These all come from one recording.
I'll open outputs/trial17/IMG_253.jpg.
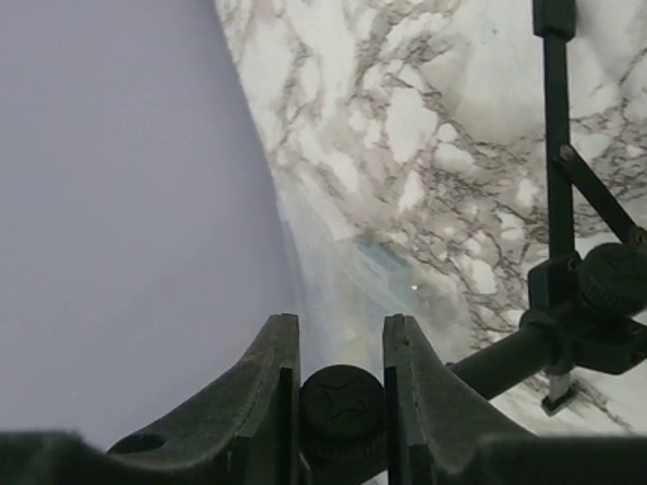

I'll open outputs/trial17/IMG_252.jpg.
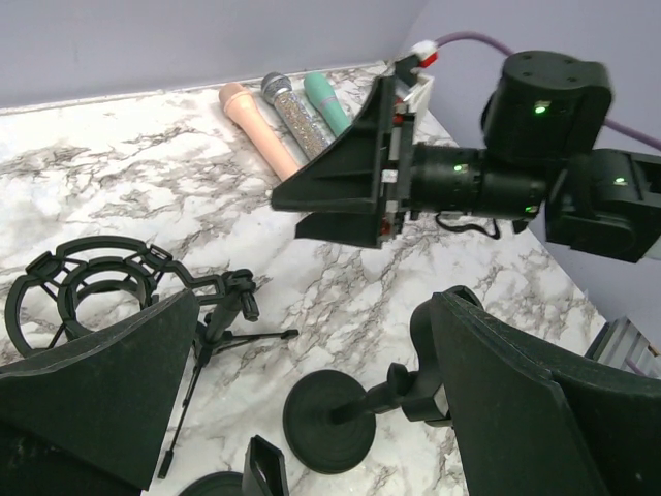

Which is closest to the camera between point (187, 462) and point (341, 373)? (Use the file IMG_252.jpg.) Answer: Point (187, 462)
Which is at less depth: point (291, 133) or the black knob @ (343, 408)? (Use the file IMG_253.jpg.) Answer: The black knob @ (343, 408)
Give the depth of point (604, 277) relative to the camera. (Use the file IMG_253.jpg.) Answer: 17.8 centimeters
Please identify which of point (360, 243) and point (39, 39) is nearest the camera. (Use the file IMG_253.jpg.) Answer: Point (360, 243)
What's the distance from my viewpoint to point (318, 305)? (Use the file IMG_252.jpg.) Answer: 52.6 centimeters
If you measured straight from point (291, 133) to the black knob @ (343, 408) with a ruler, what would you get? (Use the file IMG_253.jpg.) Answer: 40.2 centimeters
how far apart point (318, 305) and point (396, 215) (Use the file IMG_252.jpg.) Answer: 24.4 centimeters
